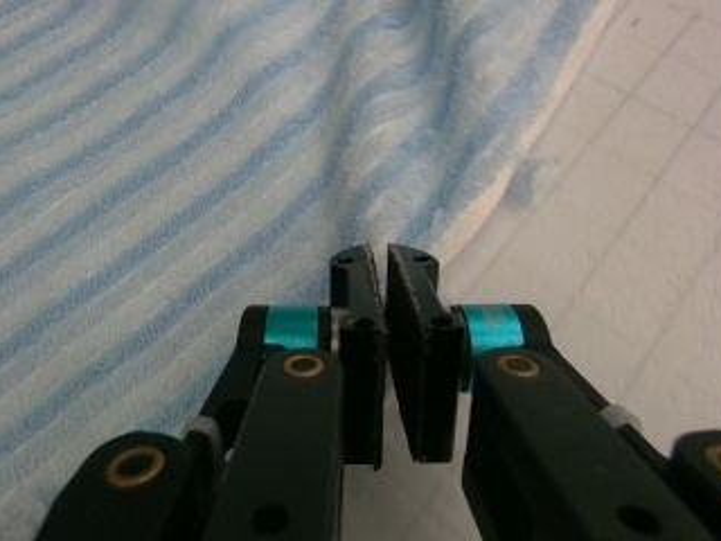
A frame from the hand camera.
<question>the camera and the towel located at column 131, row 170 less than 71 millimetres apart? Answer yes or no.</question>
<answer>No.</answer>
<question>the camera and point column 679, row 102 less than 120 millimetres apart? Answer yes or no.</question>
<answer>No.</answer>
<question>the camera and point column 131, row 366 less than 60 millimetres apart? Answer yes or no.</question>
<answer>No.</answer>
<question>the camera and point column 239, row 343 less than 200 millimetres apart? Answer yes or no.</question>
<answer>Yes.</answer>
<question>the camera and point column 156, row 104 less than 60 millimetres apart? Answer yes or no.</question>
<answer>No.</answer>
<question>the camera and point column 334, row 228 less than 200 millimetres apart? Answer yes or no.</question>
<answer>Yes.</answer>
